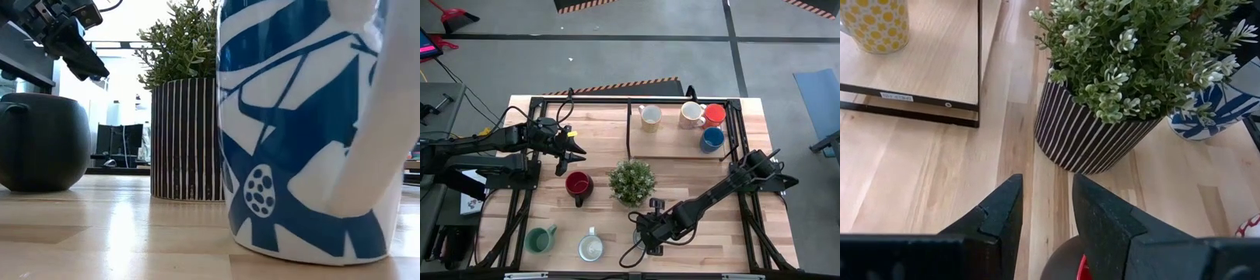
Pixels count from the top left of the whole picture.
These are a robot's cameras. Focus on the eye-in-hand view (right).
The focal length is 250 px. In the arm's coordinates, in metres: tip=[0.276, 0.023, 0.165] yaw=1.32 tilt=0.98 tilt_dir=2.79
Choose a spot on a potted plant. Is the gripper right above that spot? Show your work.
Potted plant: at (1119, 77)
Spot straight below the gripper: (1015, 264)
Gap right in the picture ~ 0.060 m
Gap up in the picture ~ 0.096 m
Picture right, in the arm's axes = (cos(yaw), sin(yaw)) = (cos(1.32), sin(1.32)) = (0.248, 0.969)
Picture up, in the arm's axes = (-sin(yaw), cos(yaw)) = (-0.969, 0.248)
Move = gap right * picture right + gap up * picture up = 0.060 * (0.248, 0.969) + 0.096 * (-0.969, 0.248) = (-0.078, 0.082) m
New position = tip + move = (0.276, 0.023) + (-0.078, 0.082) = (0.198, 0.105) m
Distance to move = sqrt((-0.078)**2 + 0.082**2) = 0.113 m
Lined up (within 0.02 m)? 0.113 >= 0.02, so no
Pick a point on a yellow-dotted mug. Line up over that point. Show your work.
Yellow-dotted mug: at (870, 22)
Spot straight below the gripper: (1015, 264)
Gap right in the picture ~ -0.179 m
Gap up in the picture ~ 0.227 m
Picture right, in the arm's axes = (cos(yaw), sin(yaw)) = (cos(1.32), sin(1.32)) = (0.248, 0.969)
Picture up, in the arm's axes = (-sin(yaw), cos(yaw)) = (-0.969, 0.248)
Move = gap right * picture right + gap up * picture up = -0.179 * (0.248, 0.969) + 0.227 * (-0.969, 0.248) = (-0.264, -0.117) m
New position = tip + move = (0.276, 0.023) + (-0.264, -0.117) = (0.012, -0.094) m
Distance to move = sqrt((-0.264)**2 + (-0.117)**2) = 0.289 m
Lined up to begin with (within 0.02 m)? 0.289 >= 0.02, so no
